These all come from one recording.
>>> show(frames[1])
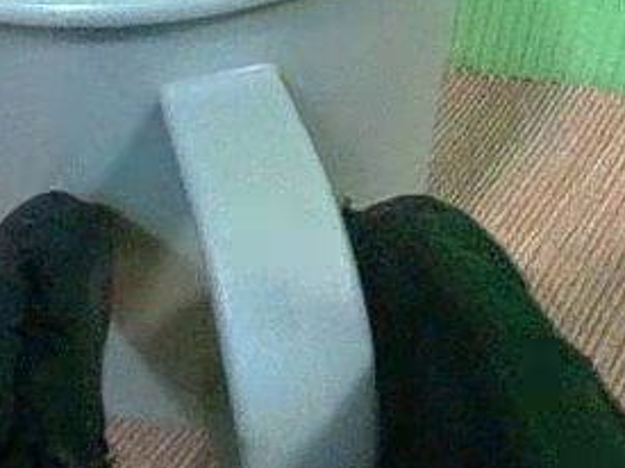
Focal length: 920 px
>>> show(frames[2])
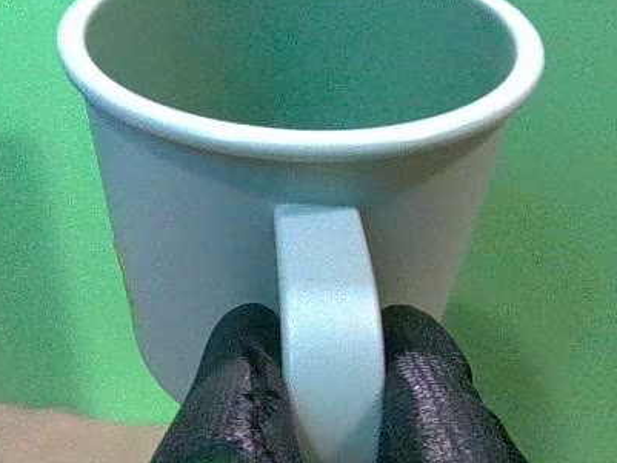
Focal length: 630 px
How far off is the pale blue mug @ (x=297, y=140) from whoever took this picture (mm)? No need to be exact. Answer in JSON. {"estimate_mm": 79}
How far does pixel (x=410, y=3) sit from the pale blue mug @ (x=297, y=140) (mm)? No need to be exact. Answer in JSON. {"estimate_mm": 76}
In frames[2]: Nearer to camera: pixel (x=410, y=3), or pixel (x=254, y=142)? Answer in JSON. {"estimate": "pixel (x=254, y=142)"}
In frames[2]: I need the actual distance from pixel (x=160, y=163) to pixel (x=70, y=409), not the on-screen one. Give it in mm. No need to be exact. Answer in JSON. {"estimate_mm": 375}
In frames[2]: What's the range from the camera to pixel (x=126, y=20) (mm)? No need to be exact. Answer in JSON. {"estimate_mm": 130}
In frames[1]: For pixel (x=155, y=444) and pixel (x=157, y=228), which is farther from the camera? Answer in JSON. {"estimate": "pixel (x=155, y=444)"}
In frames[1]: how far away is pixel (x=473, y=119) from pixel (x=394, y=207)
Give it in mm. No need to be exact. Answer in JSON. {"estimate_mm": 119}
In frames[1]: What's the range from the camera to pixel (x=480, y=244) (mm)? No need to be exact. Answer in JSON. {"estimate_mm": 80}
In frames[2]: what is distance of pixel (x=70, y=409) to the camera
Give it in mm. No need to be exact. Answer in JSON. {"estimate_mm": 411}
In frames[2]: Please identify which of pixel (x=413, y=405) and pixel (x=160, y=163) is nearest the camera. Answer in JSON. {"estimate": "pixel (x=413, y=405)"}
